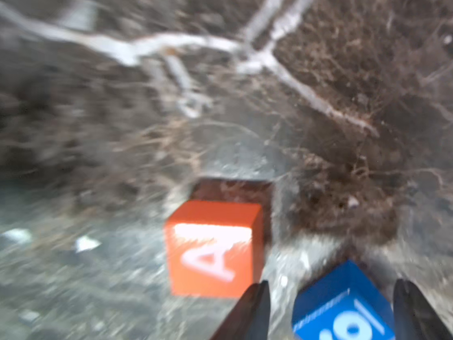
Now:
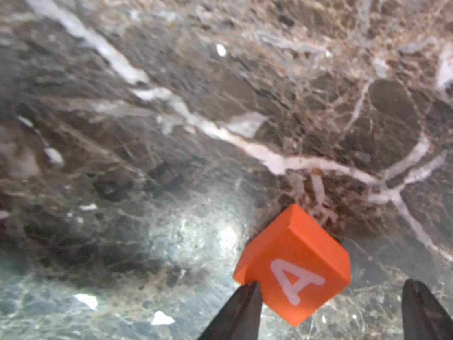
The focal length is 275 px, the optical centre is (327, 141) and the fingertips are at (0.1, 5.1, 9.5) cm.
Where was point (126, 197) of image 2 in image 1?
[5, 125]
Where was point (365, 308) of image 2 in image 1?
[281, 202]
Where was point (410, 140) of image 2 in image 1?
out of view
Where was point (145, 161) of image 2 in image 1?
[6, 84]
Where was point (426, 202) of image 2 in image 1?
[308, 57]
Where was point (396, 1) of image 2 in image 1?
out of view
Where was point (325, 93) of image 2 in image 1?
out of view
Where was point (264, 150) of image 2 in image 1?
[107, 40]
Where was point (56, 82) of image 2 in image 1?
out of view
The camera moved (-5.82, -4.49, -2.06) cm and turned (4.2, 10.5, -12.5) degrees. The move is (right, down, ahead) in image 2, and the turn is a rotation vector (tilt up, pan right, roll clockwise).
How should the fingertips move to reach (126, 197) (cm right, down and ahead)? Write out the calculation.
Same point in image 1: (5, 125)
Lens distortion: small
Without the rotation = (5, 125) rotated by (-4.2, -10.5, 12.5) degrees = (-129, 48)
Disparity in x = -129 - 126 = -255 px
Pixels from centre = -129 - 327 = -456 px
Depth = (focal length × move right - pixels from centre × move ahead) / disparity = (275 × (-5.82) - (-456) × (-2.06)) / (-255) = (-1600.5 - 939.36) / (-255) = -2539.86 / (-255) = 10.0 cm
Right of the camera = (x - centre x) × depth / focal length = (126 - 327) × 10.0 / 275 = -7.3 cm
Down from the camera = (y - centre y) × depth / focal length = (197 - 141) × 10.0 / 275 = 2.0 cm
From the fingertips = (right, down, depth) - fingertips = (-7.3, 2.0, 10.0) - (0.1, 5.1, 9.5) = (-7.4, -3.1, 0.5) cm
If I closed now, would that point be between the fingertips? no
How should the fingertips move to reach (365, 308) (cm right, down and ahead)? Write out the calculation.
Same point in image 1: (281, 202)
Lens distortion: small
Without the rotation = (281, 202) rotated by (-4.2, -10.5, 12.5) degrees = (210, 209)
Disparity in x = 210 - 365 = -155 px
Pixels from centre = 210 - 327 = -117 px
Depth = (focal length × move right - pixels from centre × move ahead) / disparity = (275 × (-5.82) - (-117) × (-2.06)) / (-155) = (-1600.5 - 241.02) / (-155) = -1841.52 / (-155) = 11.9 cm
Right of the camera ≈ 1.6 cm
Down from the camera ≈ 6.7 cm
From the fingertips = (right, down, depth) - fingertips = (1.6, 6.7, 11.9) - (0.1, 5.1, 9.5) = (1.5, 1.6, 2.4) cm
If I closed now, would that point be between the fingertips? no
